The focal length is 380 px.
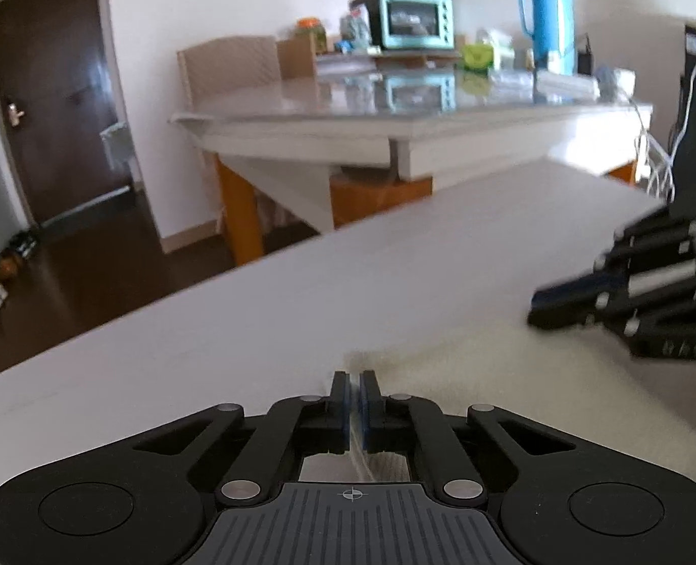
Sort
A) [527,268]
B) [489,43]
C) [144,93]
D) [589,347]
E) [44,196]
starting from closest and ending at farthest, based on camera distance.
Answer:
[589,347], [527,268], [489,43], [144,93], [44,196]

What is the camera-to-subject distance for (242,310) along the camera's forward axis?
10.11 inches

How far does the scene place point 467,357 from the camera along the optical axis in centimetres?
19.4

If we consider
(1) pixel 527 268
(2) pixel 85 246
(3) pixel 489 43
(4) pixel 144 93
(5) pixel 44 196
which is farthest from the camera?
(5) pixel 44 196

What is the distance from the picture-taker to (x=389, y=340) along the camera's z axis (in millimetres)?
221

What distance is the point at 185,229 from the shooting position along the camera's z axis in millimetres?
1779

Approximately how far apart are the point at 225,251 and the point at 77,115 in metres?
2.060

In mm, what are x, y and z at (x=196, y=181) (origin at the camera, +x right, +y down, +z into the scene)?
(-732, -489, 1684)

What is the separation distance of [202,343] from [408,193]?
0.841 feet

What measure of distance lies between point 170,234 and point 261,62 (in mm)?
942

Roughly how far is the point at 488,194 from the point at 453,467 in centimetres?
37.3

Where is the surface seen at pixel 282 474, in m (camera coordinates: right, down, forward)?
(-0.013, 0.039, 0.069)

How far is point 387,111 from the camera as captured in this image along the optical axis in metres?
0.343

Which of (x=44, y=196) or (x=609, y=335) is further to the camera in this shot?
(x=44, y=196)

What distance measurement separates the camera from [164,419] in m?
0.180

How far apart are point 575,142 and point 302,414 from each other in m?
0.632

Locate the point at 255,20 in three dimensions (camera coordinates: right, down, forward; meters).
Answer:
(-0.433, -1.218, 1.419)

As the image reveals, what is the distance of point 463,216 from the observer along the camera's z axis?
1.148 ft

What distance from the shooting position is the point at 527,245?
29.6cm

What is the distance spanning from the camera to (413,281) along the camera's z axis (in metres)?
0.269

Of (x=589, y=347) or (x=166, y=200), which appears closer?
(x=589, y=347)

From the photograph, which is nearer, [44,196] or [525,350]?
[525,350]

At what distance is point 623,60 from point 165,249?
2.265 meters
